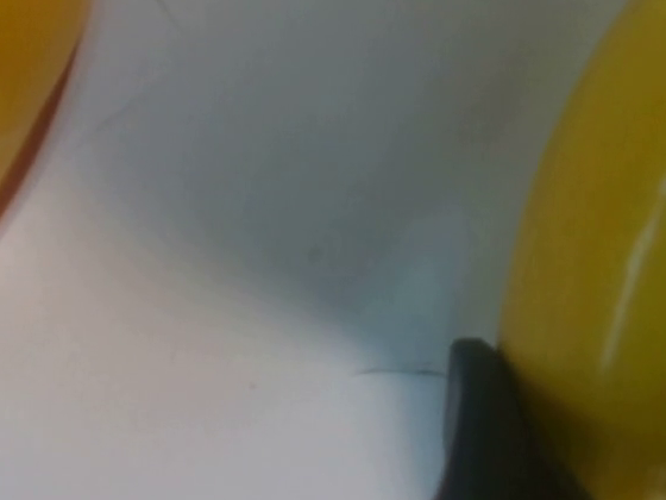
Report the depth value at pixel [291, 254].
Answer:
It's roughly 13.1 centimeters from the lens.
How far off is pixel [396, 472] from whoever took this picture?
Answer:
Roughly 14.1 centimeters.
How far away from the viewer does pixel [30, 223] sit?
Answer:
About 13.1 centimeters from the camera.
Not the pixel distance, the real one: how far is pixel [501, 135] from pixel [525, 166]?
Answer:
Straight line: 0.7 centimeters.
